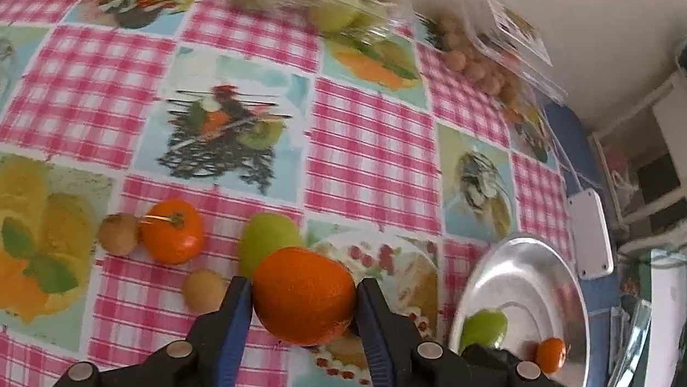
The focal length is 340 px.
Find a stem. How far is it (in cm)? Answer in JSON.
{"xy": [177, 219], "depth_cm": 17.3}
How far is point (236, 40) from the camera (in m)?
0.268
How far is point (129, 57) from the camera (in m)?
0.231
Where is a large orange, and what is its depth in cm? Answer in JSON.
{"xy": [303, 295], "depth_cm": 10.8}
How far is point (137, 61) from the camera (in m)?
0.232
